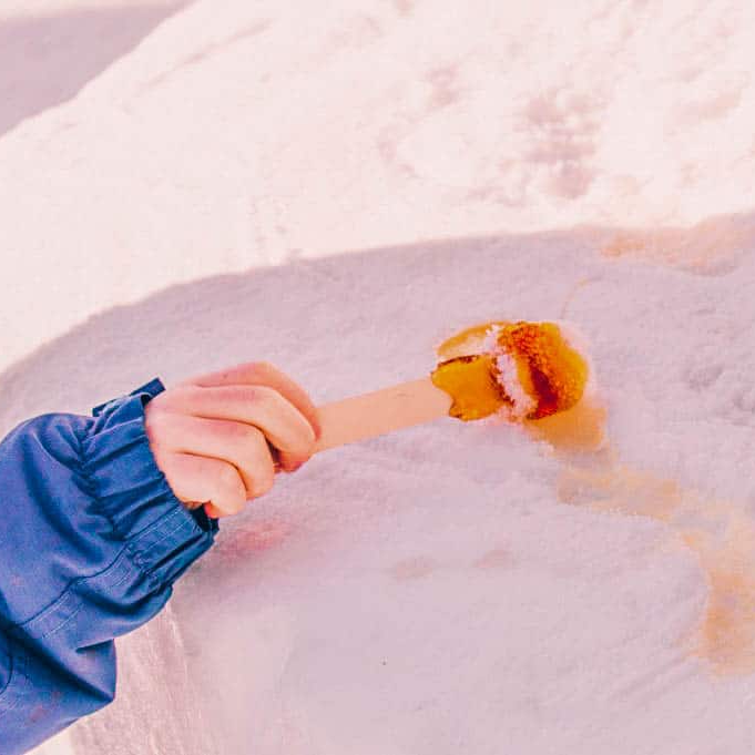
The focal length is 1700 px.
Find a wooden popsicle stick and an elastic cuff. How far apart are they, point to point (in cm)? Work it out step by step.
Wooden popsicle stick: pixel (379, 412), depth: about 73.1 cm
Elastic cuff: pixel (140, 488), depth: about 70.0 cm
Offset in the image plane: about 10.1 cm
Depth offset = 73.1 - 70.0 = 3.1 cm
Straight-line distance = sqrt(offset in the image plane^2 + depth offset^2) = sqrt(10.1^2 + 3.1^2) = 10.6 cm
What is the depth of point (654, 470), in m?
0.75
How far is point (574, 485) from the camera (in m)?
0.76
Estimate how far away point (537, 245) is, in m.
0.91
